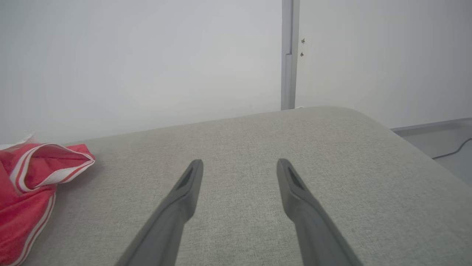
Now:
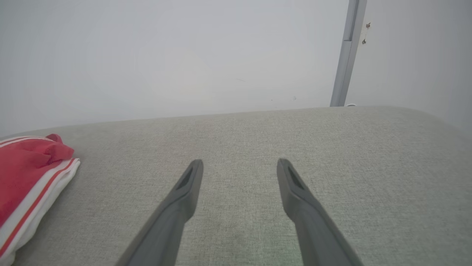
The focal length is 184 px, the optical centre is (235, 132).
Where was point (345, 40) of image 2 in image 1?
[287, 53]
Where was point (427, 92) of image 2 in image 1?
[360, 91]
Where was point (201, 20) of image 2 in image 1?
[160, 43]
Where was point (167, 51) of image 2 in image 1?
[130, 71]
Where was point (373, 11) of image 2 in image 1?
[305, 29]
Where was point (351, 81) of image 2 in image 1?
[296, 87]
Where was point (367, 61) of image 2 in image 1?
[307, 70]
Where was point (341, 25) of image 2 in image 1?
[280, 42]
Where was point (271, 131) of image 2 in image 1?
[224, 134]
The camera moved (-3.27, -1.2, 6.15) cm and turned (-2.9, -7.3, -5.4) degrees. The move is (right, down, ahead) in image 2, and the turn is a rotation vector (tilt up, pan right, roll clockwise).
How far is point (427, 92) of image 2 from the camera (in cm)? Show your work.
Match in image 1: (360, 91)
Lens distortion: too large to triangulate
Depth by eye ≈ 54.1 cm
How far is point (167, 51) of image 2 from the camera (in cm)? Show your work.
Match in image 1: (130, 71)
Lens distortion: small
With the camera's turn undone = (130, 71) rotated by (2.9, 7.3, 5.4) degrees = (164, 56)
Disparity in y = 56 - 51 = 5 px, too small to triangulate
Depth by eye ≈ 46.9 cm
